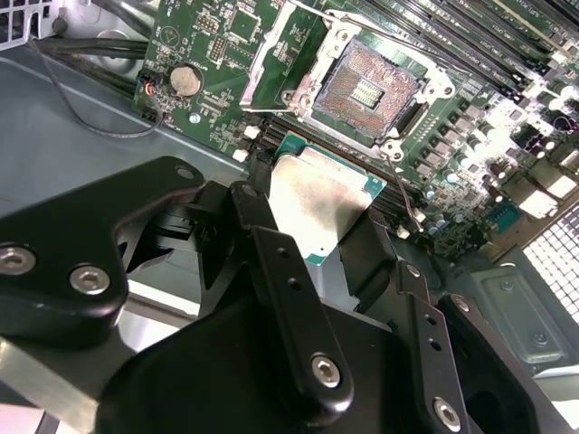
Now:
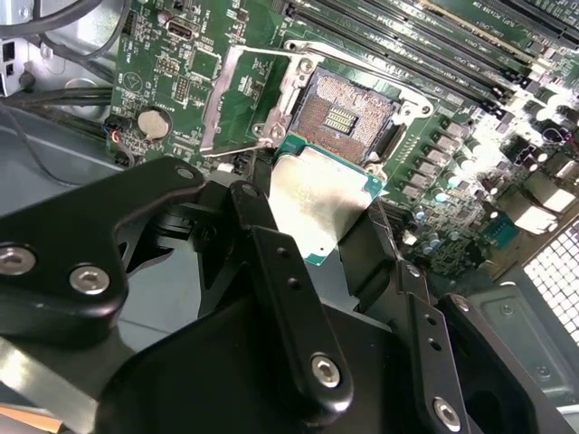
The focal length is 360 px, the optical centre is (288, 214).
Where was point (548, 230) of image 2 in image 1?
[549, 214]
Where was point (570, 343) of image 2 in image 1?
[565, 315]
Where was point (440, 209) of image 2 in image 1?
[448, 190]
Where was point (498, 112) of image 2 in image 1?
[516, 97]
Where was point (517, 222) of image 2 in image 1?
[520, 206]
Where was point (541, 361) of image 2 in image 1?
[538, 330]
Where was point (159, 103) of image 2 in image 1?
[193, 61]
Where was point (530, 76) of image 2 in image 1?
[549, 64]
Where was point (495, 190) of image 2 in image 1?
[503, 174]
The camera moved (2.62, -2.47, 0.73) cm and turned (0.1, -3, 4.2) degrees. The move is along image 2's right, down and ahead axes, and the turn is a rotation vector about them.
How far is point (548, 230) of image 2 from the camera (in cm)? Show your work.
Match in image 1: (549, 214)
Lens distortion: small
Corrected for the turn = (549, 214) rotated by (-0.1, 3, -4.2) degrees = (578, 194)
Shift in y = 194 - 230 = -36 px
Pixels from centre = 194 - 214 = -20 px
Depth = (focal length · move down - pixels from centre · move ahead) / shift = (360 · (-2.47) - (-20) · 0.73) / (-36) = (-889.2 - (-14.6)) / (-36) = -874.6 / (-36) = 24.3 cm
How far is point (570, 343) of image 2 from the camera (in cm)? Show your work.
Match in image 1: (565, 315)
Lens distortion: small
Corrected for the turn = (565, 315) rotated by (-0.1, 3, -4.2) degrees = (604, 298)
Shift in y = 298 - 343 = -45 px
Pixels from centre = 298 - 214 = 84 px
Depth = (focal length · move down - pixels from centre · move ahead) / shift = (360 · (-2.47) - 84 · 0.73) / (-45) = (-889.2 - 61.32) / (-45) = -950.52 / (-45) = 21.1 cm
